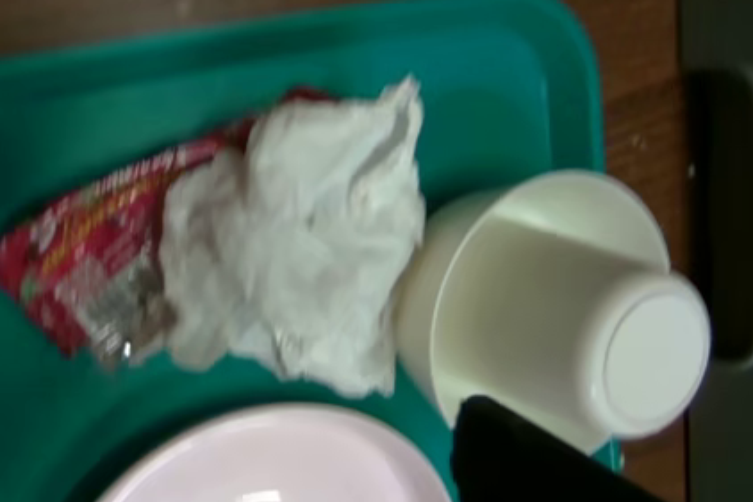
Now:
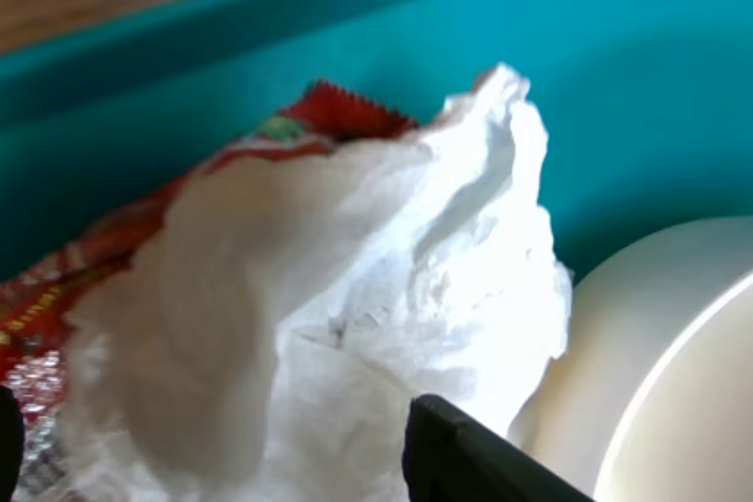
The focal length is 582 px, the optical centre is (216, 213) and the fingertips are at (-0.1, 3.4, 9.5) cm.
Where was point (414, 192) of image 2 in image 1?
[363, 135]
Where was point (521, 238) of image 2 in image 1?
[405, 176]
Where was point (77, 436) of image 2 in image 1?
[172, 259]
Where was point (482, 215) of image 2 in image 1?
[390, 158]
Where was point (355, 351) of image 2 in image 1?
[318, 232]
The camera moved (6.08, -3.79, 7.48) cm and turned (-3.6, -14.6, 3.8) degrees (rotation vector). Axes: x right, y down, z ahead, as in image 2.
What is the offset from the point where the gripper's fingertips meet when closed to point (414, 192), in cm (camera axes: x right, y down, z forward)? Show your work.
Same point in image 1: (363, 135)
Lens distortion: small
With the camera's turn undone = (363, 135) rotated by (3.6, 14.6, -3.8) degrees = (531, 71)
Disparity in y = 71 - 192 = -121 px
Pixels from centre = 71 - 213 = -142 px
Depth = (focal length * move down - pixels from centre * move ahead) / disparity = (582 * (-3.79) - (-142) * 7.48) / (-121) = (-2205.78 - (-1062.16)) / (-121) = -1143.62 / (-121) = 9.5 cm
Right of the camera = (x - centre x) * depth / focal length = (414 - 216) * 9.5 / 582 = 3.2 cm
Down from the camera = (y - centre y) * depth / focal length = (192 - 213) * 9.5 / 582 = -0.3 cm
From the fingertips = (right, down, depth) - fingertips = (3.2, -0.3, 9.5) - (-0.1, 3.4, 9.5) = (3.3, -3.7, 0.0) cm
If I closed now, would that point be between the fingertips? no
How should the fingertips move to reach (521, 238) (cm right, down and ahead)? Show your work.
Same point in image 1: (405, 176)
Lens distortion: small
With the camera's turn undone = (405, 176) rotated by (3.6, 14.6, -3.8) degrees = (585, 112)
Disparity in y = 112 - 238 = -126 px
Pixels from centre = 112 - 213 = -101 px
Depth = (focal length * move down - pixels from centre * move ahead) / disparity = (582 * (-3.79) - (-101) * 7.48) / (-126) = (-2205.78 - (-755.48)) / (-126) = -1450.3 / (-126) = 11.5 cm
Right of the camera = (x - centre x) * depth / focal length = (521 - 216) * 11.5 / 582 = 6.0 cm
Down from the camera = (y - centre y) * depth / focal length = (238 - 213) * 11.5 / 582 = 0.5 cm
From the fingertips = (right, down, depth) - fingertips = (6.0, 0.5, 11.5) - (-0.1, 3.4, 9.5) = (6.1, -2.9, 2.0) cm
If I closed now, would that point be between the fingertips? no
